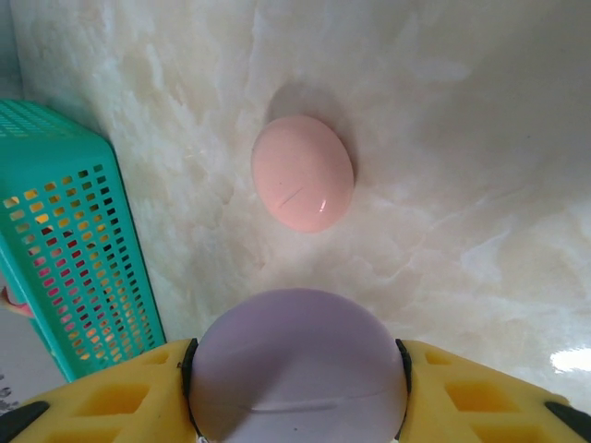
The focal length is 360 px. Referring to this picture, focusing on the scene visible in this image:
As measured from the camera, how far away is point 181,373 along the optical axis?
8.0 cm

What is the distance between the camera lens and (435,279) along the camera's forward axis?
0.459ft

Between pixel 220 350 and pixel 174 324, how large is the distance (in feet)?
1.149

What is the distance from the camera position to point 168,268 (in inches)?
13.43

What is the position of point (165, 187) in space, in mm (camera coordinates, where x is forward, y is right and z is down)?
(275, -99, -29)

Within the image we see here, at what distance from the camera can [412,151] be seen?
12.6 cm

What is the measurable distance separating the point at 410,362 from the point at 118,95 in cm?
27.7

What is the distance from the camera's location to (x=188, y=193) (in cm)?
25.3

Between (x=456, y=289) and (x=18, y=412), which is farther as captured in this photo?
(x=456, y=289)

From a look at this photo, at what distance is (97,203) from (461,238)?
0.970 feet

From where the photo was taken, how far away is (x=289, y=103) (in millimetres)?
156

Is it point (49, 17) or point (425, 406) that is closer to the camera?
point (425, 406)

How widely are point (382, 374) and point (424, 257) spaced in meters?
0.074

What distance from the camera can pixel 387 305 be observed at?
0.535 ft

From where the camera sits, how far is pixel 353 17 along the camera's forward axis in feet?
0.397

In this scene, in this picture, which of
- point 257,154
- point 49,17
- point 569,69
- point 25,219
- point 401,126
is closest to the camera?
point 569,69

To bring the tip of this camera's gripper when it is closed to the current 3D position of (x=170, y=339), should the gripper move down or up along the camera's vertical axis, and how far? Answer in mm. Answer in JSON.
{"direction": "down", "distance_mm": 102}

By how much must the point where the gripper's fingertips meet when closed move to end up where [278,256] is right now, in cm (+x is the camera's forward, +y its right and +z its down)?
(11.4, -1.0, -1.8)

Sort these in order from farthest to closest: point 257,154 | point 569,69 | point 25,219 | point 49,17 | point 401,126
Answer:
point 49,17, point 25,219, point 257,154, point 401,126, point 569,69

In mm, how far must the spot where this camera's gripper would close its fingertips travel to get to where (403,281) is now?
74

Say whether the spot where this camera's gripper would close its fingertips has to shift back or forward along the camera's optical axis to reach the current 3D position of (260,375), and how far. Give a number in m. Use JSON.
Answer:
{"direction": "back", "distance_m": 0.020}

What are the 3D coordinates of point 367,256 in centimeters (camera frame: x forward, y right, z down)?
(16.0, 3.1, 1.4)

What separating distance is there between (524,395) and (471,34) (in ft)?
0.299

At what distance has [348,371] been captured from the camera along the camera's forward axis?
0.241 feet

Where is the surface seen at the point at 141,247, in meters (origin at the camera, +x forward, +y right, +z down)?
(0.370, -0.157, 0.023)

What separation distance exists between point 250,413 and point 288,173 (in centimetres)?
9.1

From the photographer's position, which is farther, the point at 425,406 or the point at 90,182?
the point at 90,182
